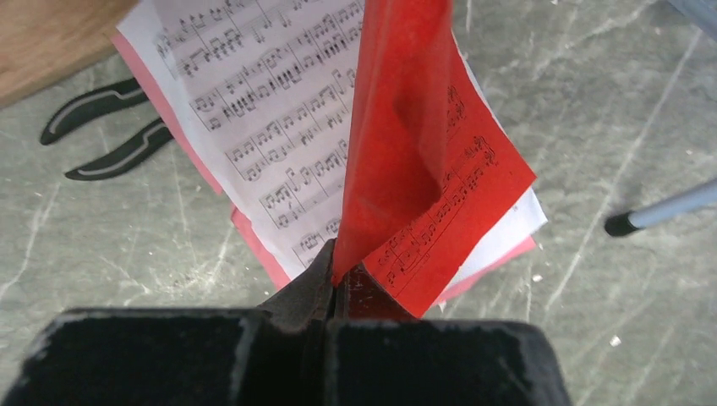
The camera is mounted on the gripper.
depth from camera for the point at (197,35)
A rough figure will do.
From the look of it, the point at (197,35) is 246 millimeters from the camera.
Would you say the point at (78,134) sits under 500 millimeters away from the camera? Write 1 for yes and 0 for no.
1
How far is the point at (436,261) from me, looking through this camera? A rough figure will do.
From the lens, the point at (436,261) is about 291 millimeters away.
